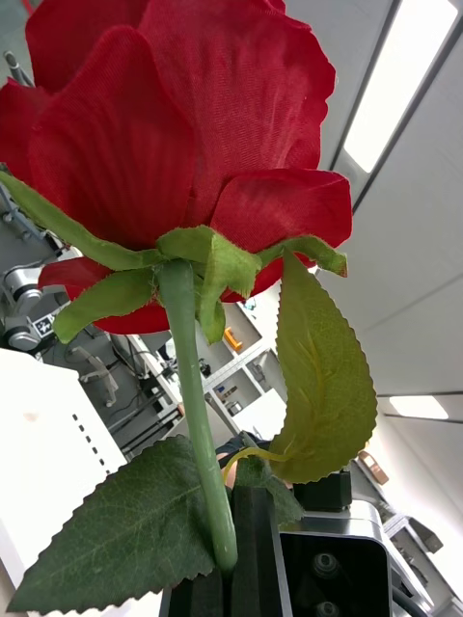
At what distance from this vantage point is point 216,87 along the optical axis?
0.09m

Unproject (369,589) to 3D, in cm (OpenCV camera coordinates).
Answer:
(4.8, 9.6, 12.7)

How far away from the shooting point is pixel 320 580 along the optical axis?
132mm

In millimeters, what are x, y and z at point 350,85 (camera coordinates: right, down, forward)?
(775, -1432, 2394)

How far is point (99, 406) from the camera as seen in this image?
3.44m

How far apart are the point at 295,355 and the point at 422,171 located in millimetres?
2650

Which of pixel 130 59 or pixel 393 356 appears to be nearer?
pixel 130 59

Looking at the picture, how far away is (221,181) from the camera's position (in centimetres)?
10.0

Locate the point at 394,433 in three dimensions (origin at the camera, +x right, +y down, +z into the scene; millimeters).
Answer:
(2503, 1888, 5683)

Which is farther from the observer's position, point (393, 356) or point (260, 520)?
point (393, 356)

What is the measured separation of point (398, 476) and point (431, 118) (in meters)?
5.03

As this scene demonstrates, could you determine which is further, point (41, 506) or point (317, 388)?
point (41, 506)

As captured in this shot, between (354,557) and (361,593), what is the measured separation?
1.3 cm

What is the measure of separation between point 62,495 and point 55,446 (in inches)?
3.71

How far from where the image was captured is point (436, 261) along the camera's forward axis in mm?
2742

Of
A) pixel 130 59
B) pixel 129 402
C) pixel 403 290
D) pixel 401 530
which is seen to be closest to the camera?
pixel 130 59

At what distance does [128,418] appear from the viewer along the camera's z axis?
11.506 feet

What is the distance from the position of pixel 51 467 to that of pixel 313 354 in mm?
717

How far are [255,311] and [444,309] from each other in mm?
3149

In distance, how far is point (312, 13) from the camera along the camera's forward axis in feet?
7.58

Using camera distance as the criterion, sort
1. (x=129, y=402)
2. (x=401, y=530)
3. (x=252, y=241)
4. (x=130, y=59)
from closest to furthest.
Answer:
(x=130, y=59) < (x=252, y=241) < (x=129, y=402) < (x=401, y=530)

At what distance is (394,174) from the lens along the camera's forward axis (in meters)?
2.56

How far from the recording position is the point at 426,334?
344.4 cm
